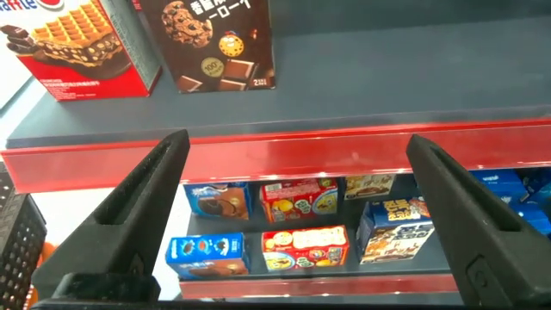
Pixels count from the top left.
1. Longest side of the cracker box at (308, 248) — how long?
approximately 5.5 inches
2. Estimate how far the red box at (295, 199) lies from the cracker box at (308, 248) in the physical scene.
approximately 3.9 inches
